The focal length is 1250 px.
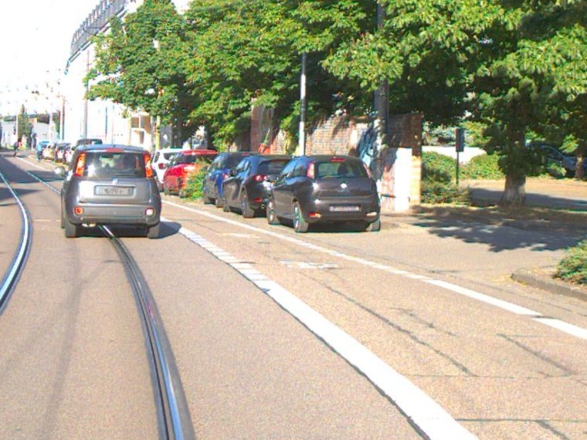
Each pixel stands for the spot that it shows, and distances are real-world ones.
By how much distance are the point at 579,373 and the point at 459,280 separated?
674 centimetres

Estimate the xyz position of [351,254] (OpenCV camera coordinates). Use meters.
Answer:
(0.91, 0.51, 19.71)

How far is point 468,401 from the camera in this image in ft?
25.2

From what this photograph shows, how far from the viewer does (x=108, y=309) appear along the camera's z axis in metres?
11.8

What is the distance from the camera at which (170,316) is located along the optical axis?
11.5 meters

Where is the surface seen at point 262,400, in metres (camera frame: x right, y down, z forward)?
(-0.19, 1.05, 7.71)

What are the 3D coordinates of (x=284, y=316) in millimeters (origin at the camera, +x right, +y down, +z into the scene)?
(-88, 835, 11420)

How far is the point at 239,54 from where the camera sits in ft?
134

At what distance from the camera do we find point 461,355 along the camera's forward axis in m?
9.45

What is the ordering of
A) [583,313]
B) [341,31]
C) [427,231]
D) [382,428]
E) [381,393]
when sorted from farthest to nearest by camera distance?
1. [341,31]
2. [427,231]
3. [583,313]
4. [381,393]
5. [382,428]

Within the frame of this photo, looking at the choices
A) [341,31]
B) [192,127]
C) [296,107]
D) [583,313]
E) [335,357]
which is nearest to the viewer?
[335,357]

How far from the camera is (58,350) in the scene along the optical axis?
9529 millimetres

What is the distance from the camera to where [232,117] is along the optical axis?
169 feet

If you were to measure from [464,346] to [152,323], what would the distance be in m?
2.93

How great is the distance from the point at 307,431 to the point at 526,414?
132cm

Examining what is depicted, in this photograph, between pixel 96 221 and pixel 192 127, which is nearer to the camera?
pixel 96 221

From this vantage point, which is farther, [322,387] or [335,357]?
[335,357]

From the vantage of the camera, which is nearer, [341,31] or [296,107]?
[341,31]

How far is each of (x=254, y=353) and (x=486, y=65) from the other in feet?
57.9

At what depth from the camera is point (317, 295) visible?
42.9 feet

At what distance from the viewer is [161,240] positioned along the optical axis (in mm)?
20474

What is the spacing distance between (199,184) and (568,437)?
31.7 metres

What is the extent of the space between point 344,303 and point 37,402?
5.36m
